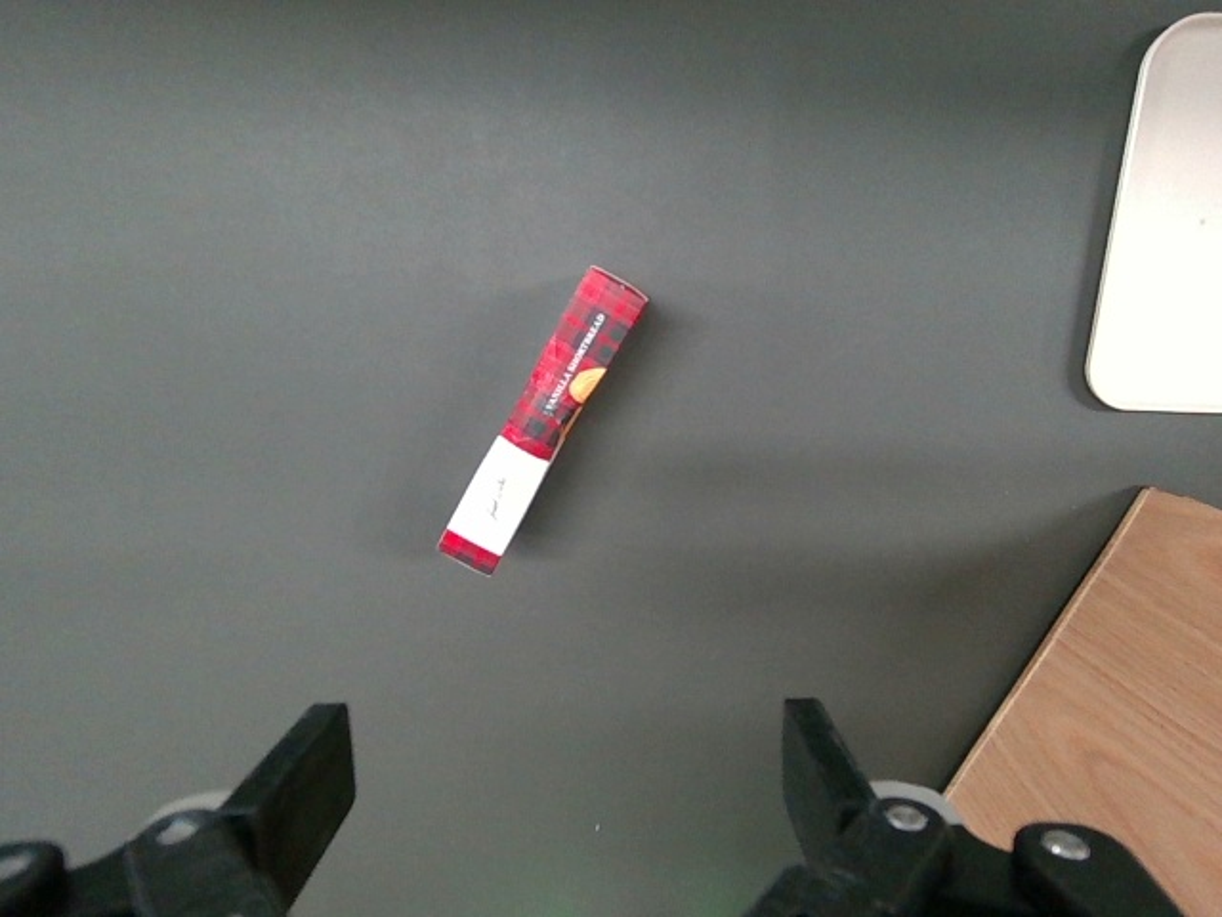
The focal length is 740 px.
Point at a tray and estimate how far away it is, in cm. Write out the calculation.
Location: (1163, 230)
Edge pixels: (1153, 44), (1153, 411)
Size in pixels = 411 - 44 = 367 px
True size ~ 25.1 cm
Distance = focal length * true size / size in pixels = 740 * 25.1 / 367 = 50.6 cm
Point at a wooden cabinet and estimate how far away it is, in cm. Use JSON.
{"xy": [1117, 707], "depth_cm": 51.2}
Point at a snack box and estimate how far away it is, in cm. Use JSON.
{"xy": [543, 421], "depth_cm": 47.2}
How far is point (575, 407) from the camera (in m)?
0.49
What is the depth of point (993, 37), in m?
0.49
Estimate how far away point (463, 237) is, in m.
0.52
